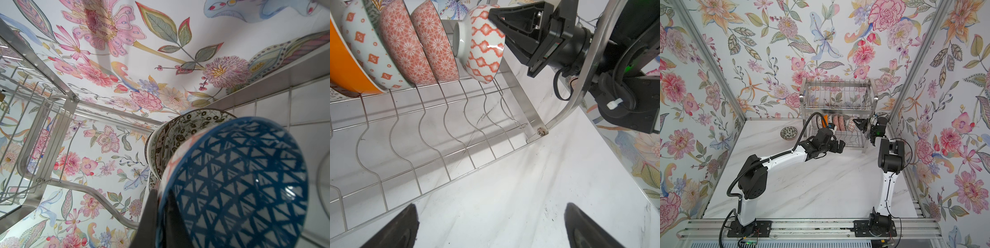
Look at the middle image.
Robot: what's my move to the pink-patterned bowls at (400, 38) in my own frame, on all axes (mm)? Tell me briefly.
103mm to the left, 95mm up and 136mm forward from the fingertips.

